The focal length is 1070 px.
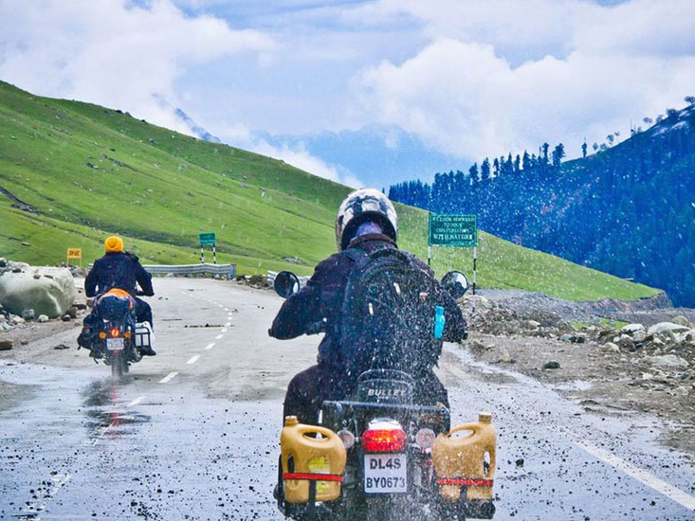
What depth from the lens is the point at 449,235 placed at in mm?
37914

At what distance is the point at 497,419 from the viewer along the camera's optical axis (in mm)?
12582

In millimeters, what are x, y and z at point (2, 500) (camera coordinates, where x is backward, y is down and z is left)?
(-8002, 1797, 2580)

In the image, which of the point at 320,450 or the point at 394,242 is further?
the point at 394,242

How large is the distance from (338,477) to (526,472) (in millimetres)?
4025

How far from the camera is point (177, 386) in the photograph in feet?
52.6

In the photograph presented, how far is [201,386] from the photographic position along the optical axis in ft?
52.9

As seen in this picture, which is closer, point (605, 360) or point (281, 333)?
point (281, 333)

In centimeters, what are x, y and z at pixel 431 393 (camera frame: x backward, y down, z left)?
(-617, 77, -49)

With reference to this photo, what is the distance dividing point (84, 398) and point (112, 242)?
3361 millimetres

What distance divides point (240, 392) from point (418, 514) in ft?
31.7

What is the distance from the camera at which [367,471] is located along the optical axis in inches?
217

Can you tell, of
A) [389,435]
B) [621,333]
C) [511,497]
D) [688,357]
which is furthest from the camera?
[621,333]

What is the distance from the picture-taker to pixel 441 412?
5.84 m

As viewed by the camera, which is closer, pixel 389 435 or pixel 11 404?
pixel 389 435

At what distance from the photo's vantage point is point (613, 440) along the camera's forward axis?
11.0 metres

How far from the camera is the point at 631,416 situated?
12789 mm

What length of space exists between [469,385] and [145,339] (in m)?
5.23

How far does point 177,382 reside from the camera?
16682mm

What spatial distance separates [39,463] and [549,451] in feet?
15.6

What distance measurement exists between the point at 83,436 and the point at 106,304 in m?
5.71

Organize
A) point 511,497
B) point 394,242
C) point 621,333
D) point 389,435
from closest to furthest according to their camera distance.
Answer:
point 389,435 < point 394,242 < point 511,497 < point 621,333

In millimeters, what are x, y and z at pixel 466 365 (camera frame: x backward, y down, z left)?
(-19771, 1933, -2205)
